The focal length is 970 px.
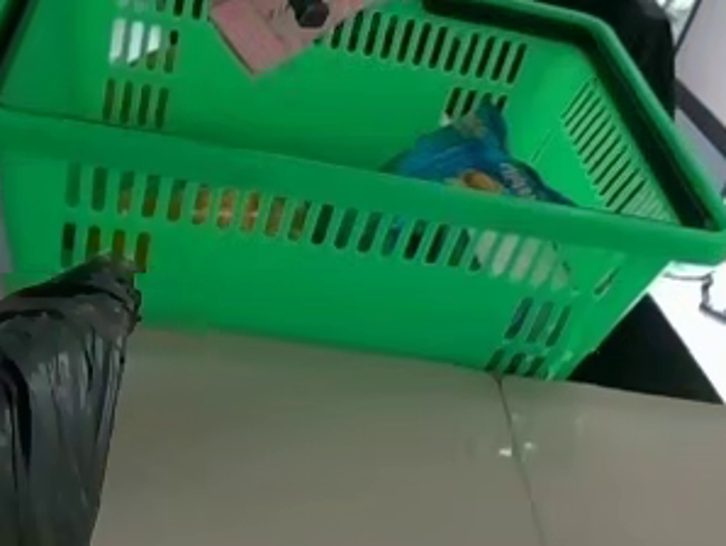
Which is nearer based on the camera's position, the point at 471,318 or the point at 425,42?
the point at 471,318

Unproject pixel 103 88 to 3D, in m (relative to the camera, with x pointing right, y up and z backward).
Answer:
(-0.186, 0.132, -0.683)

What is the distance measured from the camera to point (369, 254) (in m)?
0.474

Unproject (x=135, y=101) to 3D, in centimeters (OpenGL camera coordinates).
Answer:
(-16.7, 12.6, -69.7)

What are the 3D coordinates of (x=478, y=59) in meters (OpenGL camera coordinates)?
(0.086, 0.159, -0.710)

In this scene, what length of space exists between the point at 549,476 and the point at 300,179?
211 mm

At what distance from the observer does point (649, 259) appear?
0.503 m

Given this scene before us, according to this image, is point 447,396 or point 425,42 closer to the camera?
point 447,396

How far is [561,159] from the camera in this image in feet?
2.250

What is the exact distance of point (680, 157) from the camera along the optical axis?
55.8 centimetres

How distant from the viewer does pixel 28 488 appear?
0.238ft

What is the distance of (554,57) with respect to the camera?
2.324 feet

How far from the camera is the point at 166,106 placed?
2.305 feet

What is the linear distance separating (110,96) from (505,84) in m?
0.292

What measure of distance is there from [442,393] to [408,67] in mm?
278

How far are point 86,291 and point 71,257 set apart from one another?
37.9 cm

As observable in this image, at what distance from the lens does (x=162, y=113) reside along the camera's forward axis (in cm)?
70.6

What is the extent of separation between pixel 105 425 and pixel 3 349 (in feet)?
0.070

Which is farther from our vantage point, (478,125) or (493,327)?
(478,125)

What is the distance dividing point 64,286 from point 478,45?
64.5cm

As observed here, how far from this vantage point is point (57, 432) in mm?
78
